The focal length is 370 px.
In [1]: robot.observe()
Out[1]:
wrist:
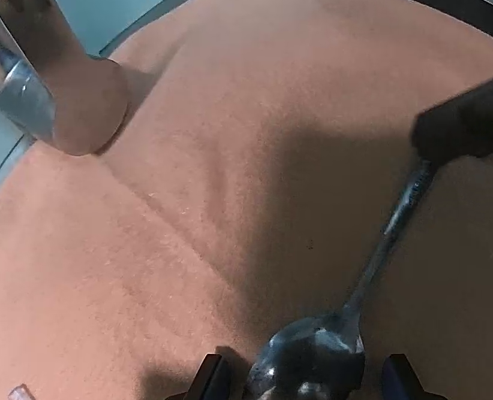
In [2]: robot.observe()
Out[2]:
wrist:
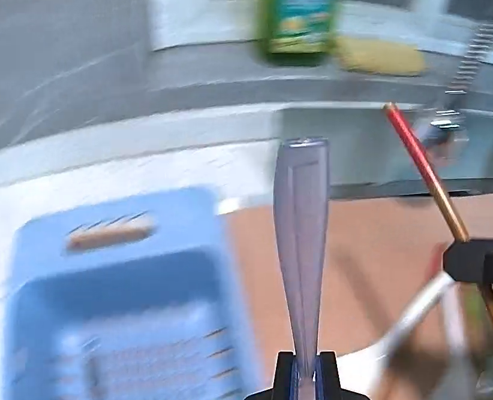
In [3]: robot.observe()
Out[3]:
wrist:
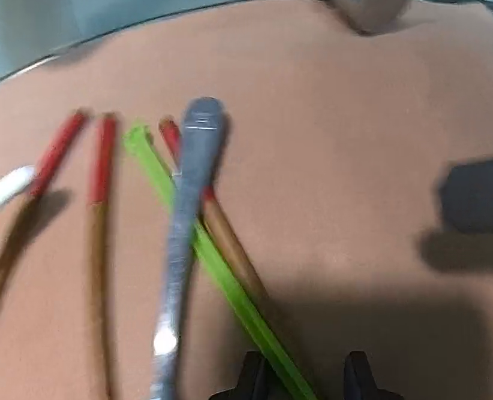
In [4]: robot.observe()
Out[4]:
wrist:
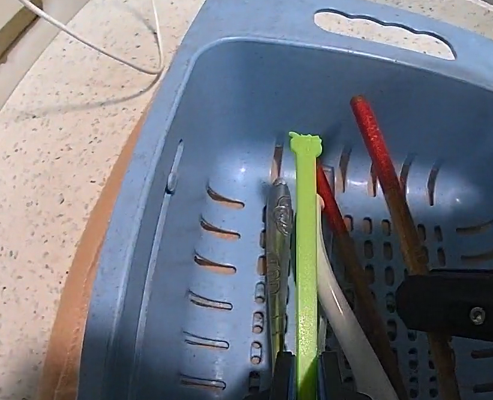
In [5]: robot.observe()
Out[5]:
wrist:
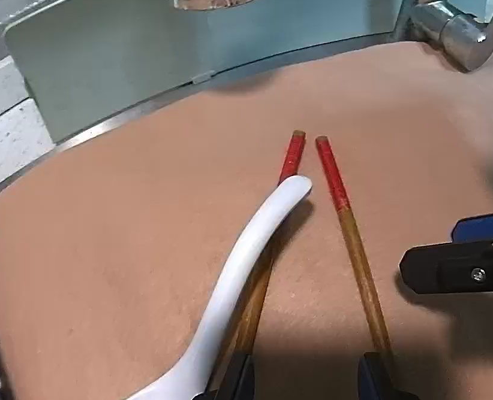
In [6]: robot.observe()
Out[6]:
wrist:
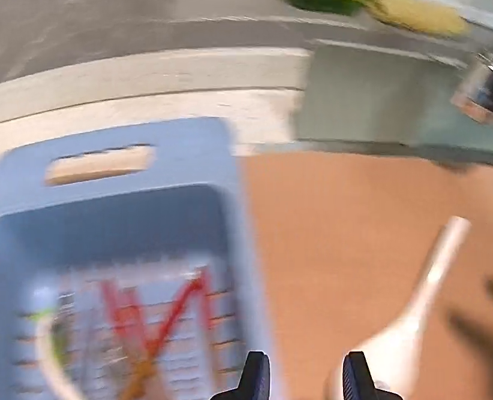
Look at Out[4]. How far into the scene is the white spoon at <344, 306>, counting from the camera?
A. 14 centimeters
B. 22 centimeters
A. 14 centimeters

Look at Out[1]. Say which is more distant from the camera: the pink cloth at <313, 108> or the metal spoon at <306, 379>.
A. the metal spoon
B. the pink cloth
B. the pink cloth

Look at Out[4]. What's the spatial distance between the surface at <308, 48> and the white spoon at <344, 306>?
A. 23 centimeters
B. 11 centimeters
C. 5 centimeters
B. 11 centimeters

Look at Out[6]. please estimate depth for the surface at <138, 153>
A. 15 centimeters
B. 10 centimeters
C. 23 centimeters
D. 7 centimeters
C. 23 centimeters

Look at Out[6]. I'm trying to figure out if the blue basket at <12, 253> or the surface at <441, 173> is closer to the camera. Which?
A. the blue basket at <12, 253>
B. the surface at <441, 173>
A. the blue basket at <12, 253>

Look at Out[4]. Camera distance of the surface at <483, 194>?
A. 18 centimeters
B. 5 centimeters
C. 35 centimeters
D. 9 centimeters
A. 18 centimeters

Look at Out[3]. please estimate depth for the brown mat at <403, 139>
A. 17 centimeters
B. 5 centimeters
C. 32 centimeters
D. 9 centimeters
A. 17 centimeters

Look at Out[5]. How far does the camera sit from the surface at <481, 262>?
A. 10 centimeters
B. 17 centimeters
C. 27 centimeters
A. 10 centimeters

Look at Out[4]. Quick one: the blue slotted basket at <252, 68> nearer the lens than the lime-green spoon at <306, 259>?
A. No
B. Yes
A. No

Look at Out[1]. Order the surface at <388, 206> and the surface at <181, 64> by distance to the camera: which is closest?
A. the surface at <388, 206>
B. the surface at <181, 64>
A. the surface at <388, 206>

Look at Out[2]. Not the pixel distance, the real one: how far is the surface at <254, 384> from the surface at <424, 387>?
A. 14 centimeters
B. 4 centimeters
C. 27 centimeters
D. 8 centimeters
A. 14 centimeters

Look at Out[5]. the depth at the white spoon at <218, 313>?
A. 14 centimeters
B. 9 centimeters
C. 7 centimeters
A. 14 centimeters

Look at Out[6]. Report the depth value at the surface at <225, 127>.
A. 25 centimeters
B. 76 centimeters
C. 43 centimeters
A. 25 centimeters

